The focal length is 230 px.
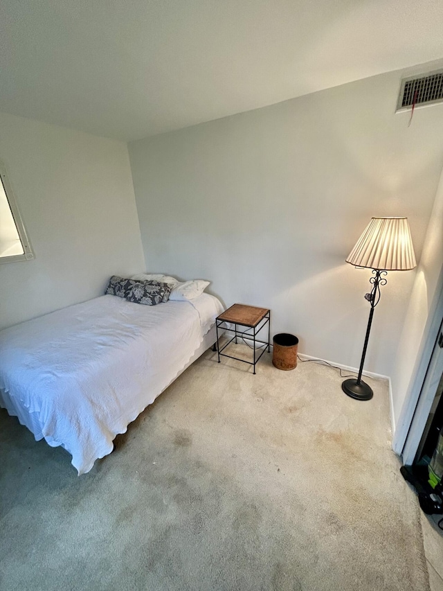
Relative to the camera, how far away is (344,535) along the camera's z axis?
1127 millimetres

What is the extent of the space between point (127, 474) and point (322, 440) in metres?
1.30

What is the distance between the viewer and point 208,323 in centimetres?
245

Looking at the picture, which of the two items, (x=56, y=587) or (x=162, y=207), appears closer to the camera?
(x=56, y=587)

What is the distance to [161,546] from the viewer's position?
3.68ft

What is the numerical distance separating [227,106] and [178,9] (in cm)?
103

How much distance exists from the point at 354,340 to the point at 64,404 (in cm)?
229

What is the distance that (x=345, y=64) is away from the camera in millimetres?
1467

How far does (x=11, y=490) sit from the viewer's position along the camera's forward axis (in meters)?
1.39

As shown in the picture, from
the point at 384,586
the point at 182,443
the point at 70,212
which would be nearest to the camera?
the point at 384,586

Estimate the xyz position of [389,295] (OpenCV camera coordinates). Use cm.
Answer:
(138, 0, 190)

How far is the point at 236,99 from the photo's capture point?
6.14ft

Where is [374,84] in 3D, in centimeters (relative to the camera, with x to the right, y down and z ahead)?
(107, -147, 162)

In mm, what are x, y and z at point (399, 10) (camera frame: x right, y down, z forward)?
(821, -1316, 1071)

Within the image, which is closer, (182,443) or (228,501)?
(228,501)

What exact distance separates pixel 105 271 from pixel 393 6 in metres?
3.01

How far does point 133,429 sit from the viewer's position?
5.77 feet

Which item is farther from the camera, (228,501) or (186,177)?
(186,177)

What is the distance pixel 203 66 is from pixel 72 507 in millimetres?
2700

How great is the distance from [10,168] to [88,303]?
1.34 m

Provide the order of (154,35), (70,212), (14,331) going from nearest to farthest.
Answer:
(154,35) → (14,331) → (70,212)

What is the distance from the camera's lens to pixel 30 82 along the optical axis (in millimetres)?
1500

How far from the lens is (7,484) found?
1420 mm
